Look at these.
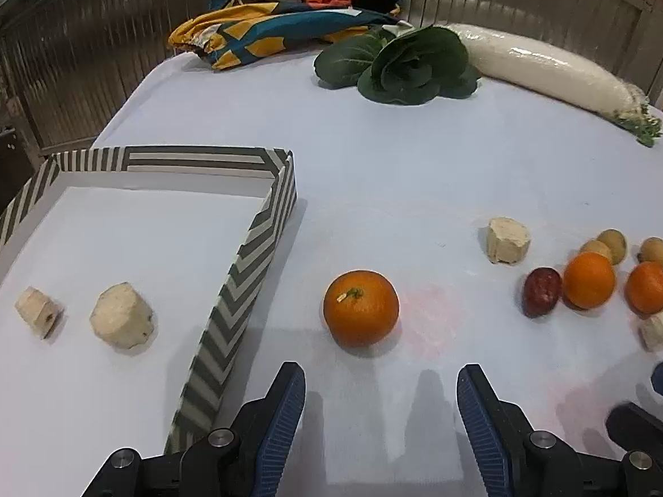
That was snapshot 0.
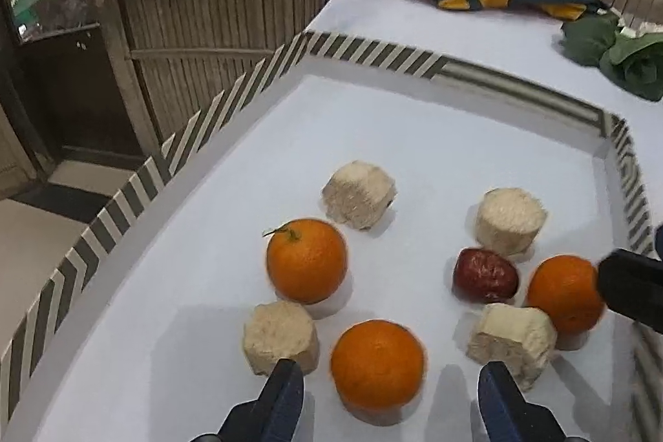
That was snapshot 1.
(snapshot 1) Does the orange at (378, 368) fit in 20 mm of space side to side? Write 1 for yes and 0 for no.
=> 0
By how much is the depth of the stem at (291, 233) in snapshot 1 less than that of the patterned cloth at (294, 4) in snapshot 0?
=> 178 mm
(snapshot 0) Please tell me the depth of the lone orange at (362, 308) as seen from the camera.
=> 137 mm
